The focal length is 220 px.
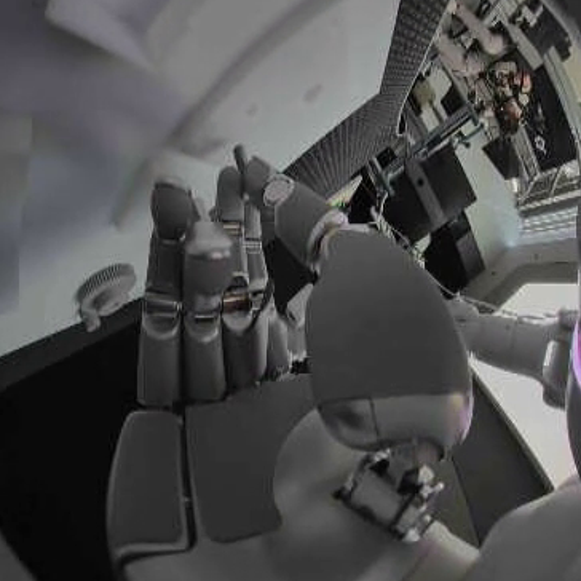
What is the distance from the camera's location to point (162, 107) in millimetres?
72

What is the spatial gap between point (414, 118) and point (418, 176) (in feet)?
0.81

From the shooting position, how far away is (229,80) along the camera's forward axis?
0.08 m

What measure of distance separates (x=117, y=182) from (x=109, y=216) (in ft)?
0.09

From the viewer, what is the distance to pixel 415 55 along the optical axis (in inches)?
6.04

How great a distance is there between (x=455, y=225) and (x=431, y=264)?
0.56m

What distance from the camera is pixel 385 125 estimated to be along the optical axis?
330 mm

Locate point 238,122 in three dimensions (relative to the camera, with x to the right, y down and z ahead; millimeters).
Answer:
(-34, -85, 115)

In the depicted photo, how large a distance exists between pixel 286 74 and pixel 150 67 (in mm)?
79

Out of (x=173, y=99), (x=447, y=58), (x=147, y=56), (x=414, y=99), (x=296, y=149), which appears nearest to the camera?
(x=147, y=56)

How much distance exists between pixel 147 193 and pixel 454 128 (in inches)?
51.55

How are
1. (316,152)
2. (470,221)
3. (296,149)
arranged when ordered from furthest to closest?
(470,221) > (316,152) > (296,149)

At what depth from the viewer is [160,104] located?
70mm

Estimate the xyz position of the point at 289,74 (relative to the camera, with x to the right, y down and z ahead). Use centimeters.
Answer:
(-0.1, -10.3, 10.0)

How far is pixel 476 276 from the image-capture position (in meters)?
2.46

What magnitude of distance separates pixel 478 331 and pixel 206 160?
543mm

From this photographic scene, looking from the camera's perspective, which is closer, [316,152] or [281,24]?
[281,24]

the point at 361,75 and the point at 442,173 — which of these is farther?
the point at 442,173

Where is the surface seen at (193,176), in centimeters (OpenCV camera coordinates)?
(-7.1, -6.4, 13.6)

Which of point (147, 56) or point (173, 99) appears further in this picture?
point (173, 99)

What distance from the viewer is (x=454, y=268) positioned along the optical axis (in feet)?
8.37

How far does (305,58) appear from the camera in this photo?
9.4 centimetres

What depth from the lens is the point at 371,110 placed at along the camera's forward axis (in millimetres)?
235
